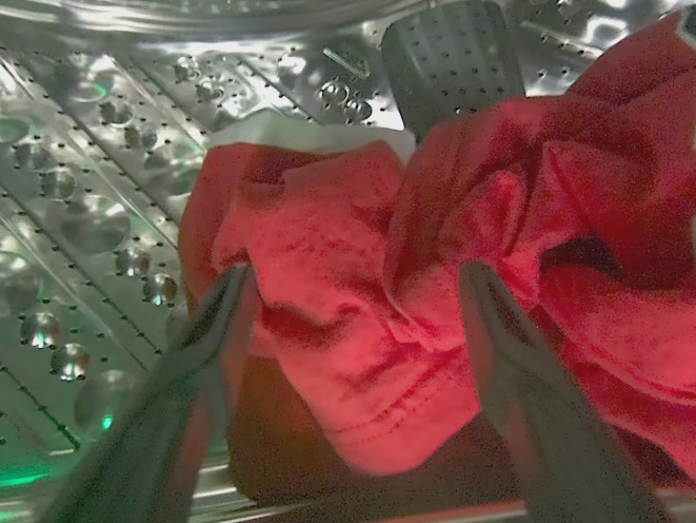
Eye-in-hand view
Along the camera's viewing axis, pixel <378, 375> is 0.124 metres out.
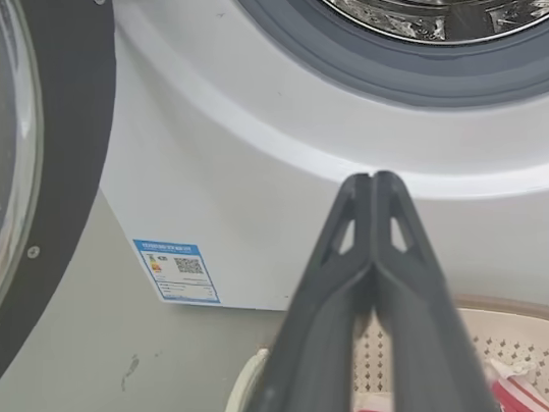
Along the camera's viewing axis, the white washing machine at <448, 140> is 0.386 metres out.
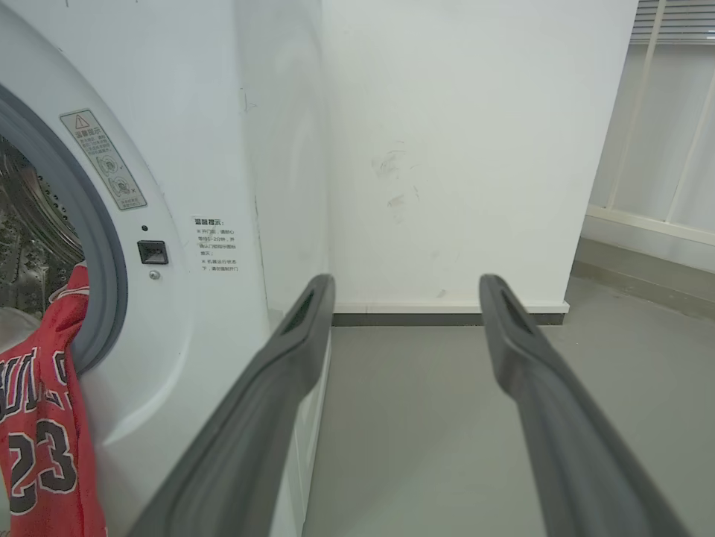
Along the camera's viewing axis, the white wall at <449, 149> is 0.870 metres out.
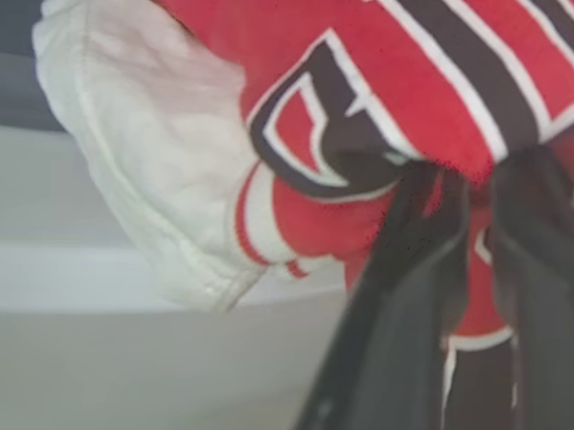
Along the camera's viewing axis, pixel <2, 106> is 0.230 metres out.
